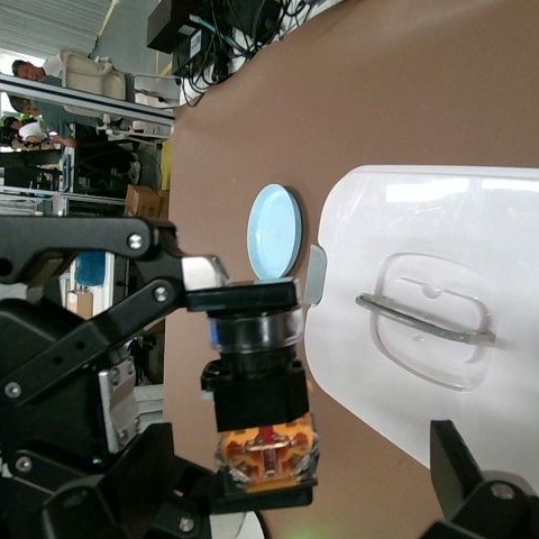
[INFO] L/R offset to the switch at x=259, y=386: 1.3 centimeters left.
